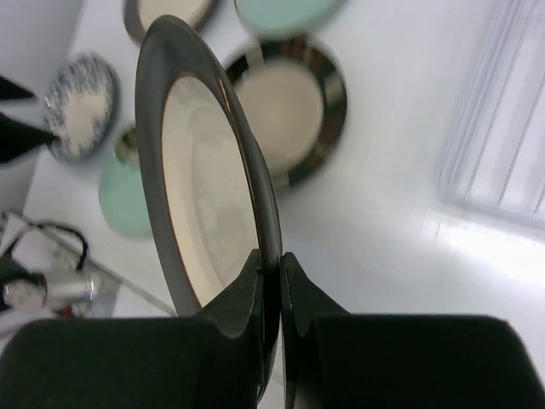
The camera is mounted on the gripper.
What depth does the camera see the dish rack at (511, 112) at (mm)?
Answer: Approximately 337 millimetres.
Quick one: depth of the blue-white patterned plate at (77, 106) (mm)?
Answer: Approximately 670 millimetres.
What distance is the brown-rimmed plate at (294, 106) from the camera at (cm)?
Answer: Approximately 44.4 centimetres.
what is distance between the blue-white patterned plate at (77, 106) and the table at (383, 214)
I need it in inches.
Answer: Approximately 25.0 inches.
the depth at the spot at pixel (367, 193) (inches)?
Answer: Approximately 15.6 inches.
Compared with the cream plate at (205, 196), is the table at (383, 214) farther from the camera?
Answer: Yes.
